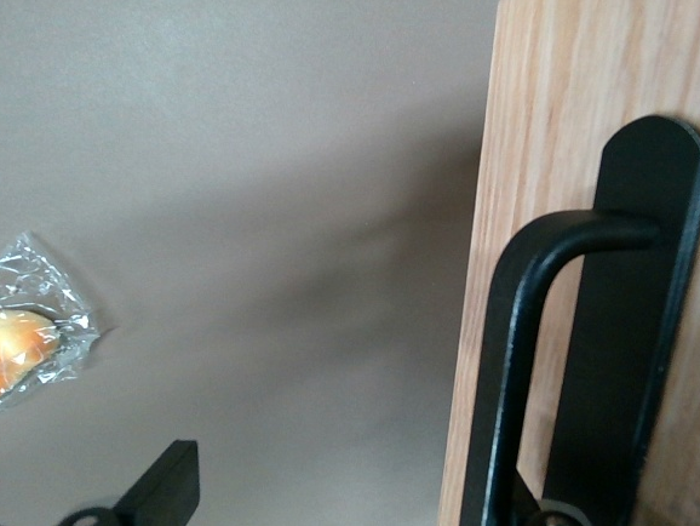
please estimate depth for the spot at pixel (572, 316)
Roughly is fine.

I'd say 13cm.

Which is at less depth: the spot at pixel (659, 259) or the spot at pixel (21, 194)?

It's the spot at pixel (659, 259).

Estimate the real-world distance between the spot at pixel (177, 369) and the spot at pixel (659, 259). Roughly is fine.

I get 32cm.

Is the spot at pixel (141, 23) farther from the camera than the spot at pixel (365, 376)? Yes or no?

no

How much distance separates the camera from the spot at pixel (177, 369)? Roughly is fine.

34cm.

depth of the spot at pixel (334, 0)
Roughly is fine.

29cm from the camera.

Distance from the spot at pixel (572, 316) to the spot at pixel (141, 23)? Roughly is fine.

roughly 28cm

